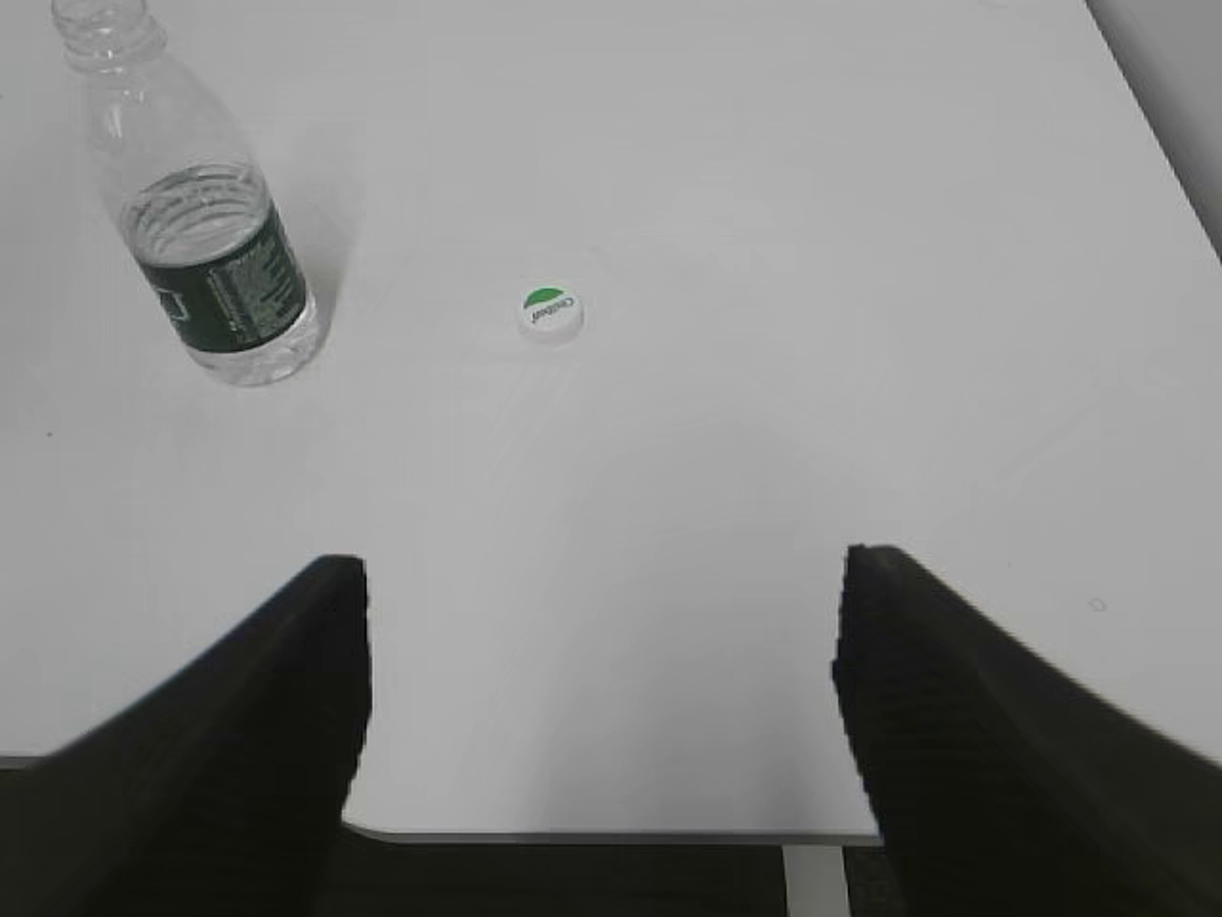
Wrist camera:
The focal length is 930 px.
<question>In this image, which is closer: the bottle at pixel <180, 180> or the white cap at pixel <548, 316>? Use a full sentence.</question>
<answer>Comparing the bottle at pixel <180, 180> with the white cap at pixel <548, 316>, the nearer to the camera is the bottle.</answer>
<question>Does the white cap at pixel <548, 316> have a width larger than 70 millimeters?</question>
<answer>nope</answer>
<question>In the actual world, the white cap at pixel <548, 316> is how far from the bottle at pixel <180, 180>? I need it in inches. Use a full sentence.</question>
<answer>The white cap at pixel <548, 316> and the bottle at pixel <180, 180> are 6 inches apart.</answer>
